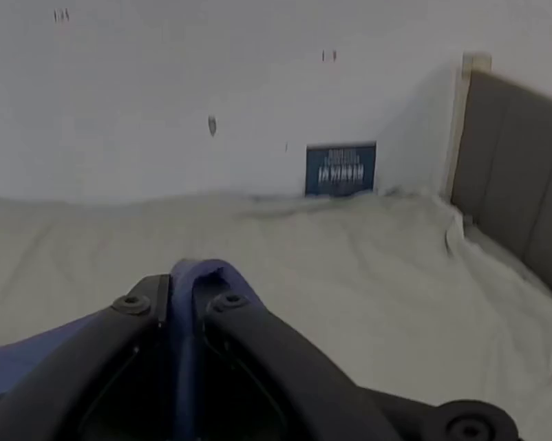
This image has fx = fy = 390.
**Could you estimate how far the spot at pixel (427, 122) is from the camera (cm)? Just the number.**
93.1

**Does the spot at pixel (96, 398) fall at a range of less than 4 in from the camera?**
Yes.

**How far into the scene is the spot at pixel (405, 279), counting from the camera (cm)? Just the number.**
64.9

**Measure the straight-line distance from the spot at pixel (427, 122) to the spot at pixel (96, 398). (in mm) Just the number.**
996

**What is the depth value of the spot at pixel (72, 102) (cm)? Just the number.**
80.4

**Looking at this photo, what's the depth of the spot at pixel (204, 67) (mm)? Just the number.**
800

